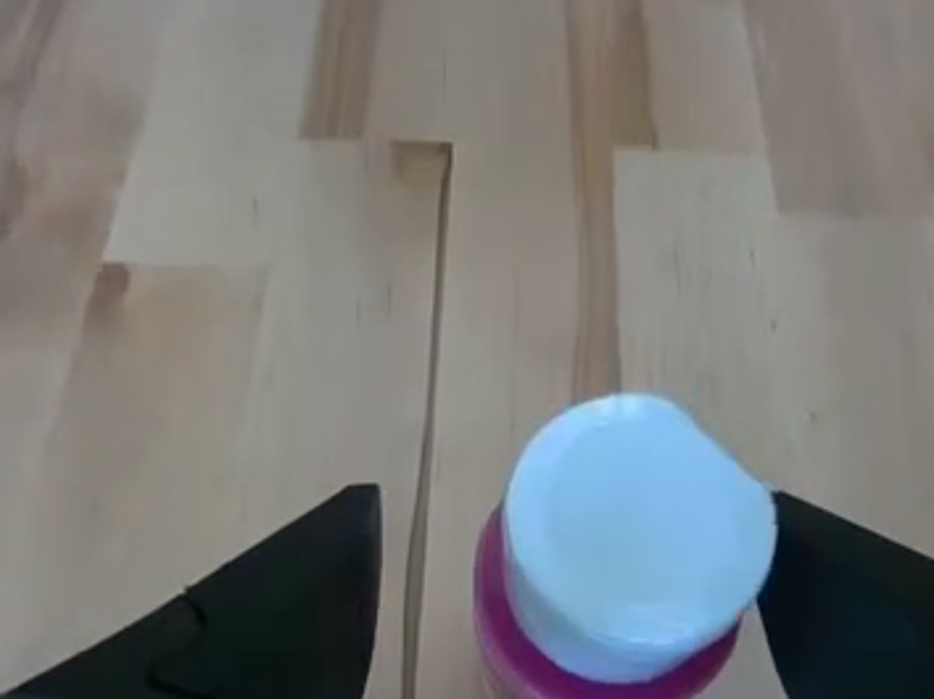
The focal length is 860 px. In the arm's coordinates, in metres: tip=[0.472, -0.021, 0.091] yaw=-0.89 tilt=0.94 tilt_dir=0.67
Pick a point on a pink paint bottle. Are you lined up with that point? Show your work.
Pink paint bottle: at (608, 584)
Going straight down, the gripper lands at: (569, 523)
Gap right in the picture ≈ 0.000 m
Gap up in the picture ≈ -0.017 m
Picture right, in the arm's axes = (cos(yaw), sin(yaw)) = (cos(-0.89), sin(-0.89)) = (0.629, -0.777)
Picture up, in the arm's axes = (-sin(yaw), cos(yaw)) = (0.777, 0.629)
Move = gap right * picture right + gap up * picture up = 0.000 * (0.629, -0.777) + (-0.017) * (0.777, 0.629) = (-0.013, -0.011) m
New position = tip + move = (0.472, -0.021) + (-0.013, -0.011) = (0.459, -0.032) m
Distance to move = sqrt((-0.013)^2 + (-0.011)^2) = 0.017 m
Lined up (within 0.02 m)? 0.017 < 0.02, so yes
